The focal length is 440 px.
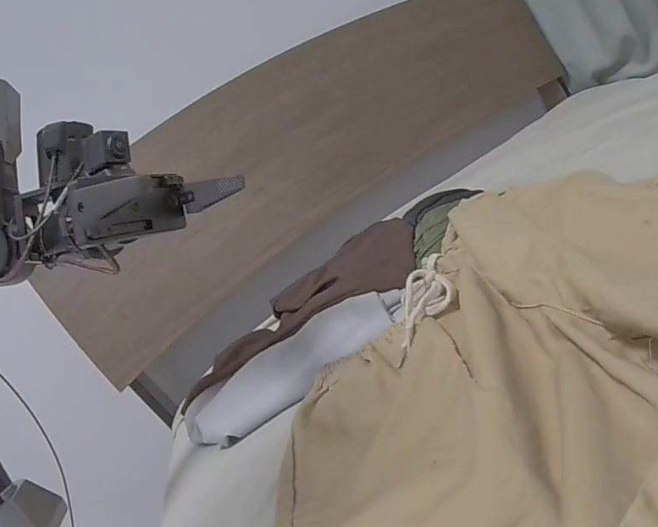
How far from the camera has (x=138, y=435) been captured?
990 millimetres

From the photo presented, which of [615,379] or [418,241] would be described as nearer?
[615,379]

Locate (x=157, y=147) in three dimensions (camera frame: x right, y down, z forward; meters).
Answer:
(-0.385, -0.262, 1.045)

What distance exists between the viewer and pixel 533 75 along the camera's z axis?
4.188ft

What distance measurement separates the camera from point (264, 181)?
1084 mm

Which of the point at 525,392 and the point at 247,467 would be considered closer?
the point at 525,392

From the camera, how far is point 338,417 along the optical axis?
1.107 feet

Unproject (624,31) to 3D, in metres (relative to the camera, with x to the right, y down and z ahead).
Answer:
(0.736, -0.713, 1.034)

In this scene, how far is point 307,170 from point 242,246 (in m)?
0.231

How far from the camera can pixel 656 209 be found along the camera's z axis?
0.863 ft

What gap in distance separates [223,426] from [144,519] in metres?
0.740

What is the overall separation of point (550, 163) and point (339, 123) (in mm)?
613

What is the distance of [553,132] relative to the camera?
0.886m

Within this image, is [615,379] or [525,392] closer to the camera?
[615,379]

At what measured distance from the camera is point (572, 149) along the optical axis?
0.647 m

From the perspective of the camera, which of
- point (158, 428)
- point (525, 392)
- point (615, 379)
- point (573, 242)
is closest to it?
point (615, 379)

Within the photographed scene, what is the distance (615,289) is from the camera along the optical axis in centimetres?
18.1

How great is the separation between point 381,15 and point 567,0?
525 mm

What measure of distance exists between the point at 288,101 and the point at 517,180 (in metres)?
0.646

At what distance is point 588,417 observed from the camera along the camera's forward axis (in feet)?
0.517

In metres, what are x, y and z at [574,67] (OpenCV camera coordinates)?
(0.676, -0.643, 1.204)

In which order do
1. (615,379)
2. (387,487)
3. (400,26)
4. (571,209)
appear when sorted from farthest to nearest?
1. (400,26)
2. (571,209)
3. (387,487)
4. (615,379)

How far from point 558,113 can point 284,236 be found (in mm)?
760
